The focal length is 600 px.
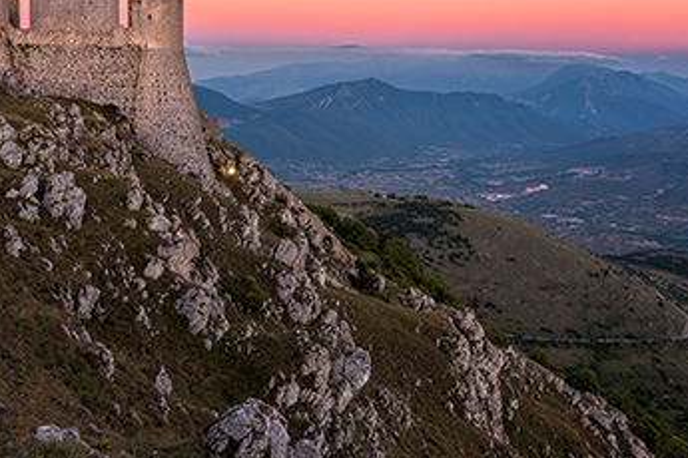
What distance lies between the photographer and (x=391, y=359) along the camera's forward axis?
49.2 meters

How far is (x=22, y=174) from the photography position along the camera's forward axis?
36.5m

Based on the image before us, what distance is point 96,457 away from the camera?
17.3 meters

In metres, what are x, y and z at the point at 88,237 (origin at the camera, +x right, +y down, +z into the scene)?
(-14.79, 0.49, 34.25)

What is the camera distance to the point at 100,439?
2015 cm

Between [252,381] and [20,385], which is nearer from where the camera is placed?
[20,385]

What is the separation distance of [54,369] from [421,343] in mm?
34462

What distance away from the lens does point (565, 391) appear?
73527 millimetres

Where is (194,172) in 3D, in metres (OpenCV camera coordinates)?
(-15.96, -6.08, 62.94)

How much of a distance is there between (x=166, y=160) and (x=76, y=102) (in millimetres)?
10231

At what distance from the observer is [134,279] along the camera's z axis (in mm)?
33853

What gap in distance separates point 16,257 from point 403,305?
145 feet

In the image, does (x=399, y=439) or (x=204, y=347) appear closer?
(x=204, y=347)

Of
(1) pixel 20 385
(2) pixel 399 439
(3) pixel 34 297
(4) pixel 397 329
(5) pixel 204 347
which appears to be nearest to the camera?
(1) pixel 20 385

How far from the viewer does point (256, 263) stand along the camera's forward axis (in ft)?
151

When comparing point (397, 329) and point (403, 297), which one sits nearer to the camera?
point (397, 329)

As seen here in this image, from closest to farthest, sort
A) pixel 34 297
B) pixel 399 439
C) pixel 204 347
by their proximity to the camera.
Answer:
1. pixel 34 297
2. pixel 204 347
3. pixel 399 439

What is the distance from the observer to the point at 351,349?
146ft

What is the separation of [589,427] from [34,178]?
5830 cm

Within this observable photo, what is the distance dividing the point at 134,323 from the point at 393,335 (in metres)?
25.3

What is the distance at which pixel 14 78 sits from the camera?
2212 inches

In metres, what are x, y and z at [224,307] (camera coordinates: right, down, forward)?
(-7.73, 4.99, 38.51)

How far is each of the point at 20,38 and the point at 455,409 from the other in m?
52.1
